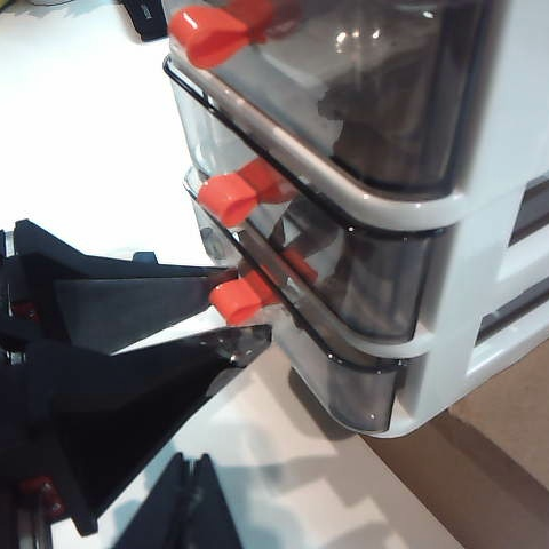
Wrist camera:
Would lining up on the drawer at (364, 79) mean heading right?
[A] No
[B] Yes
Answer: B
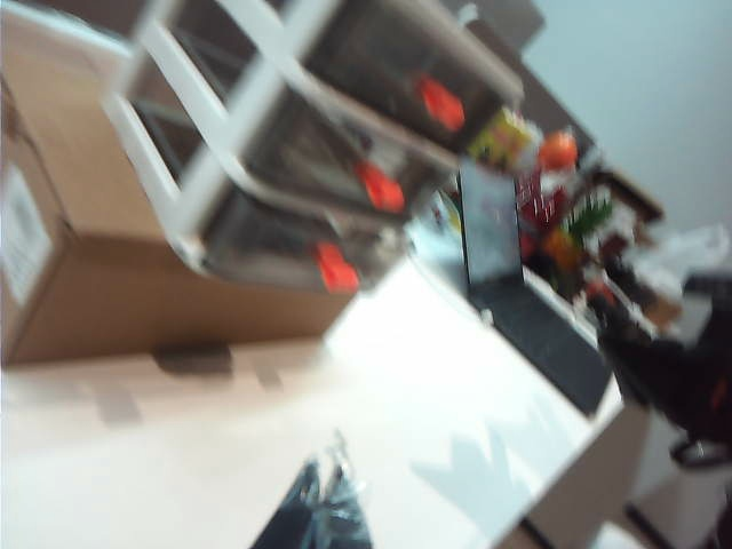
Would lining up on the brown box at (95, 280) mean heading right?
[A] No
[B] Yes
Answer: A
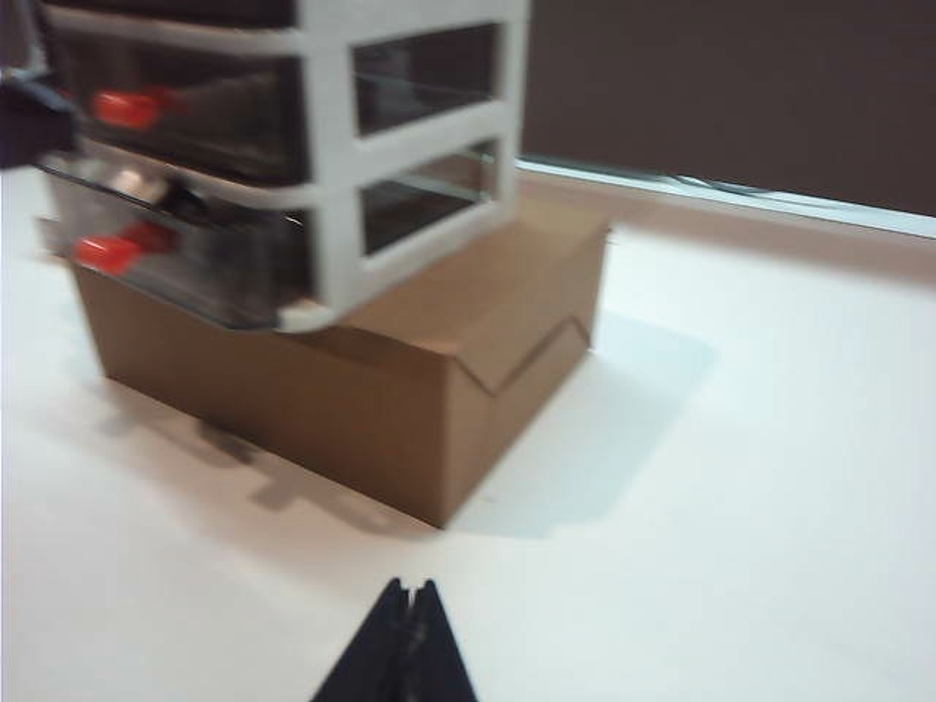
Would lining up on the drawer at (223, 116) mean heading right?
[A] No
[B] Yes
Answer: A
